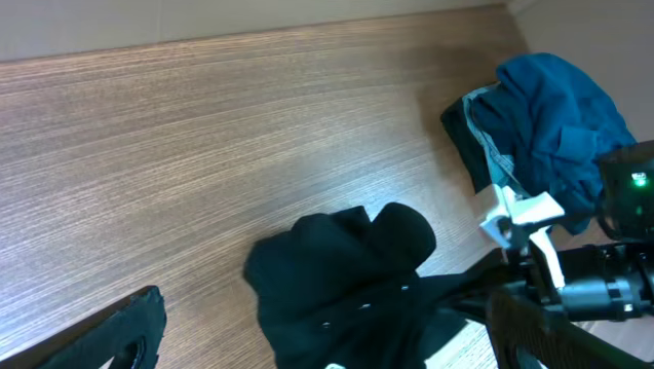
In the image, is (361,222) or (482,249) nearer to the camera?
(361,222)

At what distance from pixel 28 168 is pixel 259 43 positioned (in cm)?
28.8

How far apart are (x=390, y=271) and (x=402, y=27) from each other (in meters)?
0.43

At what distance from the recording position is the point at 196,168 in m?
0.37

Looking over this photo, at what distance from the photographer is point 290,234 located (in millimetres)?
377

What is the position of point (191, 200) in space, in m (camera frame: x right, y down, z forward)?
(-0.145, 0.018, 0.355)

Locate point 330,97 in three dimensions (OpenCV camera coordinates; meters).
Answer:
(0.004, -0.123, 0.470)

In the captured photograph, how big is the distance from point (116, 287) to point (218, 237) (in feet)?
0.33

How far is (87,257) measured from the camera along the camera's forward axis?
0.996ft

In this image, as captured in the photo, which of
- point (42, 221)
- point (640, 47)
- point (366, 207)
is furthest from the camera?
point (640, 47)

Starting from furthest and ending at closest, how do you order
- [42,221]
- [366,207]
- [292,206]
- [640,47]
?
[640,47] > [366,207] > [292,206] > [42,221]

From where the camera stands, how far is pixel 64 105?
1.074 ft

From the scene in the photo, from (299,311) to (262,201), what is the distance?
129 mm

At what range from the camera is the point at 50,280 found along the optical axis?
0.945ft

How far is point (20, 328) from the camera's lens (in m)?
0.27

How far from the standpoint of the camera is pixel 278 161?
41.0 centimetres

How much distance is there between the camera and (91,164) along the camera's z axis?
32.4cm

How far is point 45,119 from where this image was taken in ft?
1.04

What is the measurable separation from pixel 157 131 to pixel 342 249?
0.24 meters

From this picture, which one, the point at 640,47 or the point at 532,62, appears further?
the point at 640,47

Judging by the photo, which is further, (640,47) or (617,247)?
(640,47)

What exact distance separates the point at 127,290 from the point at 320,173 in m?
0.24

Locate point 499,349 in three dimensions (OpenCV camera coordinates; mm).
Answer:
(46, 44, 89)
